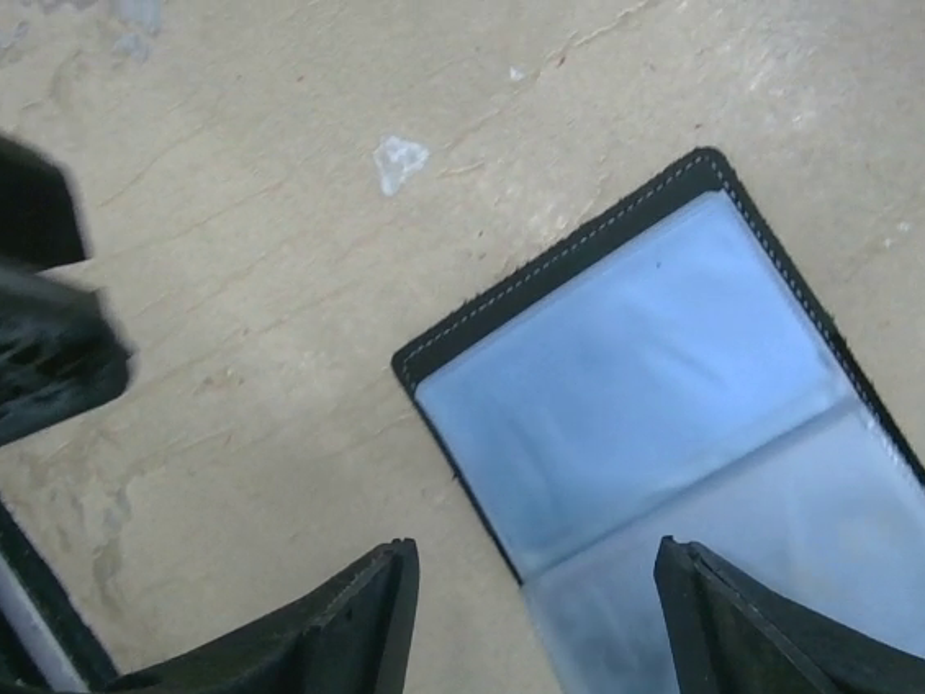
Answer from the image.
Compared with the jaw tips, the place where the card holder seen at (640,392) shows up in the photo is higher.
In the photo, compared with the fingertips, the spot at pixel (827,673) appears lower.
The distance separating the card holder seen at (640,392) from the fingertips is 57 millimeters.
